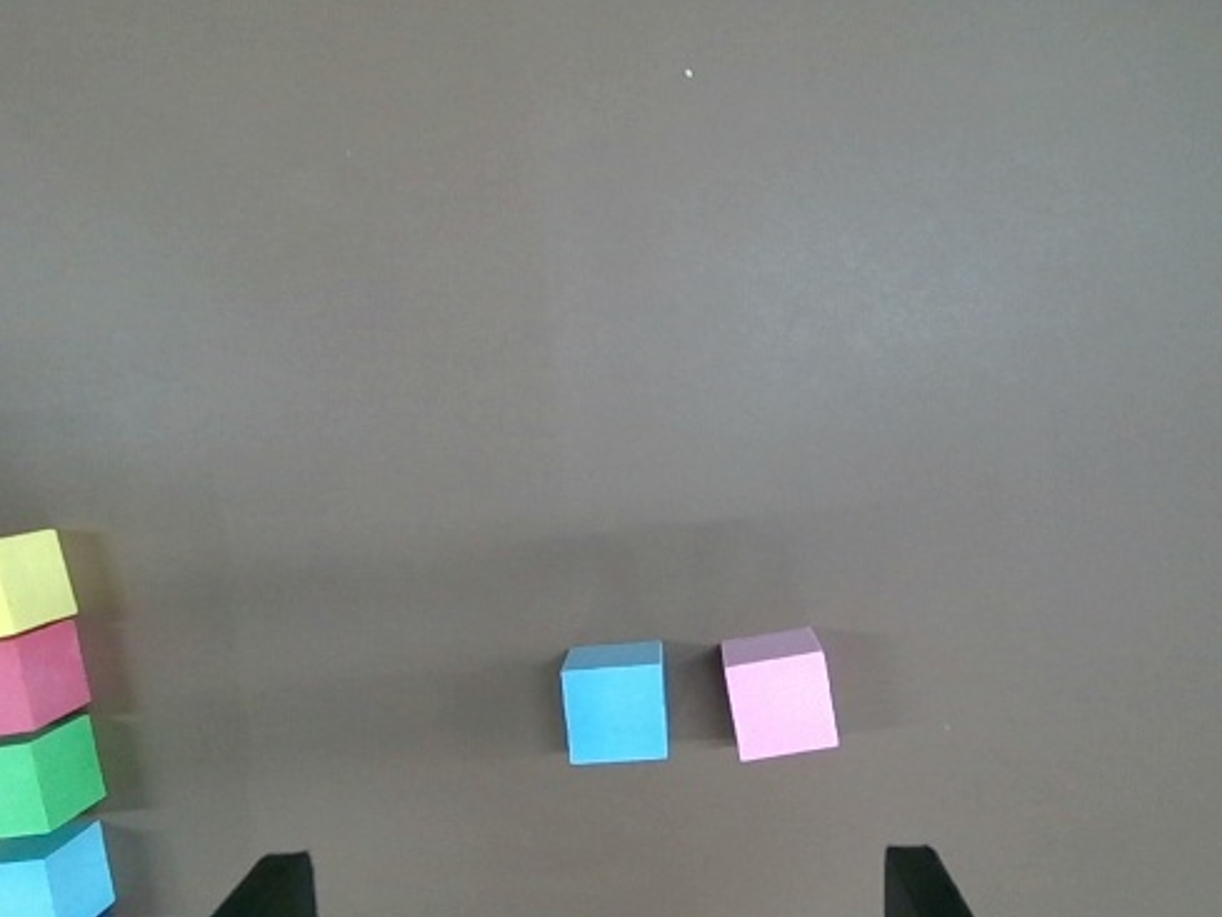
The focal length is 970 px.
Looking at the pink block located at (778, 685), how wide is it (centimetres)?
I'd say 6.0 centimetres.
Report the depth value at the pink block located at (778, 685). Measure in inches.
It's roughly 23.0 inches from the lens.
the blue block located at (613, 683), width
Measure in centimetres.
6.1 centimetres
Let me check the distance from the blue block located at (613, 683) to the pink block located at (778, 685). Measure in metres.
Just about 0.100 metres.
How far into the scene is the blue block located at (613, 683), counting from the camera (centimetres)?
Somewhere near 58.8 centimetres.
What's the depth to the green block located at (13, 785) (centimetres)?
It's about 60.3 centimetres away.
